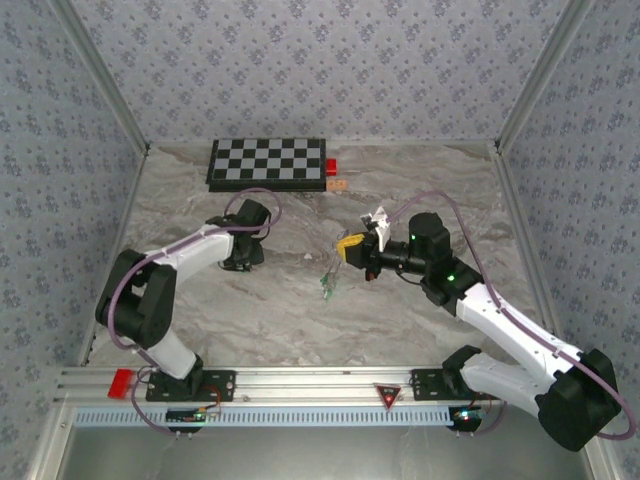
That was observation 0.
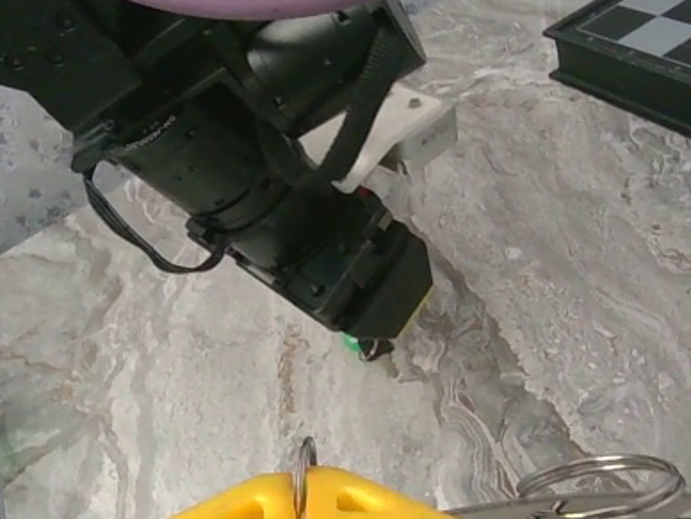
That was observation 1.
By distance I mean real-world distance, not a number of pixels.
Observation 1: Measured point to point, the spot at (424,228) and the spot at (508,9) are 31.5 cm apart.
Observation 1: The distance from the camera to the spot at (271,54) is 23.8 cm.
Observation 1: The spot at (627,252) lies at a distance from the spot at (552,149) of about 11.9 cm.
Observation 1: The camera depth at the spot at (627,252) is 43.1 cm.
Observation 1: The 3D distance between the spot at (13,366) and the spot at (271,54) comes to 40.9 cm.
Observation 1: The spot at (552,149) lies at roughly 52.1 cm from the camera.
